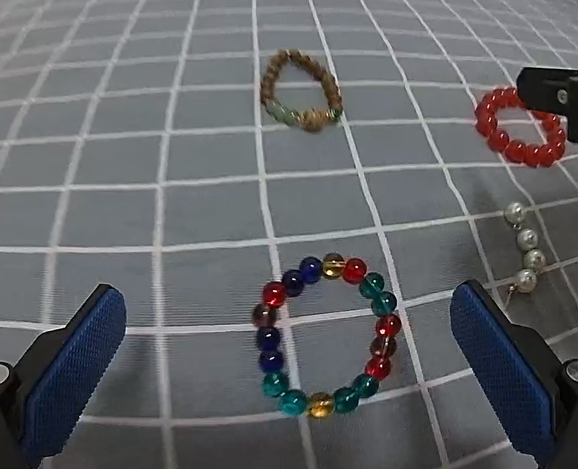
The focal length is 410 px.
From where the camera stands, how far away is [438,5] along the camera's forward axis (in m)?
0.350

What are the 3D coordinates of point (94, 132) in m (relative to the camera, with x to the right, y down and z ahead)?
(-0.110, -0.055, 0.209)

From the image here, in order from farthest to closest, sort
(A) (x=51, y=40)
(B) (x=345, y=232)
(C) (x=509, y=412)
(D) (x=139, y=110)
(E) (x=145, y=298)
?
(A) (x=51, y=40) > (D) (x=139, y=110) > (B) (x=345, y=232) > (E) (x=145, y=298) > (C) (x=509, y=412)

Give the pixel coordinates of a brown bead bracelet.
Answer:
(300, 100)

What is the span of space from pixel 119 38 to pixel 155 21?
0.115ft

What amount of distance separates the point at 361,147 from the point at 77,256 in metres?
0.154

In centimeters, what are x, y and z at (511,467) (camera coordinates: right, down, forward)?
(9.1, 10.0, 13.3)

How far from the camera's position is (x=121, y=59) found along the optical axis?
9.80 inches

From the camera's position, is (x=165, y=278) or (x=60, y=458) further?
(x=165, y=278)

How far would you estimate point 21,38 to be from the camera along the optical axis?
26.1 centimetres

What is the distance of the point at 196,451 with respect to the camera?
13.4 cm

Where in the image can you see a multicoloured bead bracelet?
(326,337)

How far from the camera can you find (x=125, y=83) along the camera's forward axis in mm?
235

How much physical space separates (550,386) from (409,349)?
0.096m

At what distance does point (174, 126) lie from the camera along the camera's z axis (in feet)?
0.708

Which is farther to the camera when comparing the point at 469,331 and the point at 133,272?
the point at 133,272

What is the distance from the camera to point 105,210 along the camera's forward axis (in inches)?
7.16

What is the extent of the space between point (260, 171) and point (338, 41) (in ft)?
0.478

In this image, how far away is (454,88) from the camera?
26.1 cm
